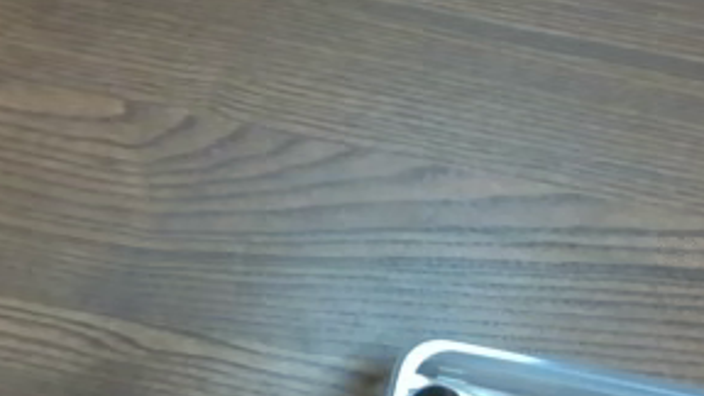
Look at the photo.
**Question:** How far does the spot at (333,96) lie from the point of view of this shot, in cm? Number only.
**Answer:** 46.6

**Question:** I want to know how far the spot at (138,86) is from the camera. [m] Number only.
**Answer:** 0.451

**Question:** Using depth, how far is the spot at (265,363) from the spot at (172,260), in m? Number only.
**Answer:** 0.076

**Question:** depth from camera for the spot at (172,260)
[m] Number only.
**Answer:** 0.430

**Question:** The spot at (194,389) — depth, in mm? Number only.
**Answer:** 415

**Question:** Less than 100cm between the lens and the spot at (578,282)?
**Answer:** yes

